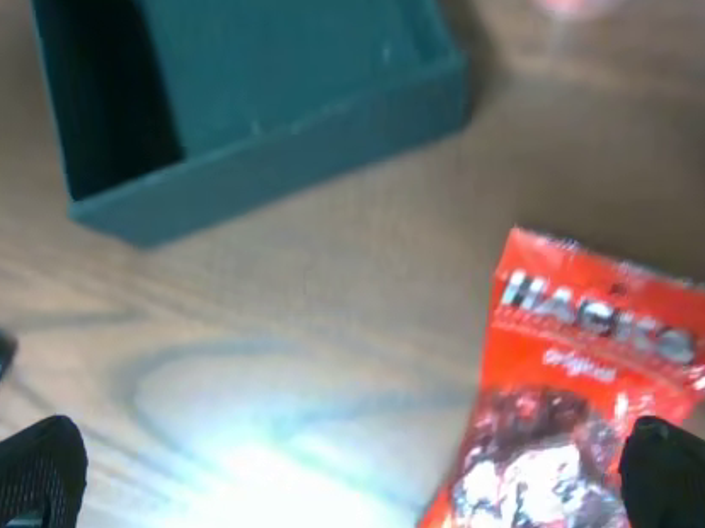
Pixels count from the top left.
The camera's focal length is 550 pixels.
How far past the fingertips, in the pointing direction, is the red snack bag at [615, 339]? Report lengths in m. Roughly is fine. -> 0.14 meters along the approach axis.
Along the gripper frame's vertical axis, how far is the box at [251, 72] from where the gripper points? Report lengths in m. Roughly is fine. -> It's 0.03 meters up in the gripper's frame.
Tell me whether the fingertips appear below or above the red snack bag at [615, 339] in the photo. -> In the photo, the fingertips are below the red snack bag at [615, 339].
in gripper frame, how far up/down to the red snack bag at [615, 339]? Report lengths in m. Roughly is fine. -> The gripper should go 0.07 meters down.
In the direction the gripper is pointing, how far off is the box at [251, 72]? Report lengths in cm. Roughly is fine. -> About 29 centimeters.
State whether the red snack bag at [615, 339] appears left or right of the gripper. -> Right, that's it.
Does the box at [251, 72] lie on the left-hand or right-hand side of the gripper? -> Pretty sure it's left.
